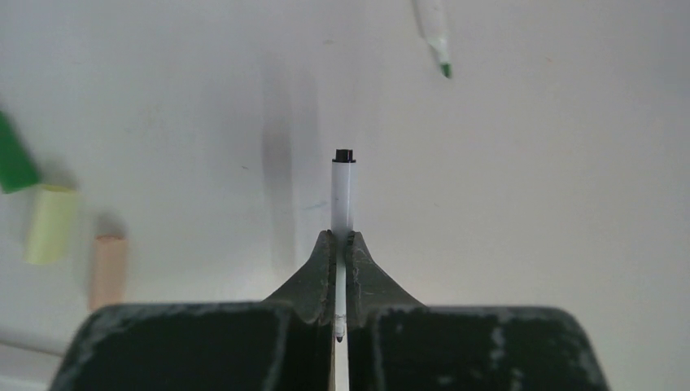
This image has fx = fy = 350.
Prompt: What is the longest dimension of the pale yellow cap at (56, 197)?
(A) 3.3cm (B) 6.3cm
Response: (A) 3.3cm

Prompt: Depth estimate for the pale yellow cap at (56, 197), please.
(A) 13.5cm (B) 57.1cm (C) 27.8cm (D) 6.6cm
Response: (A) 13.5cm

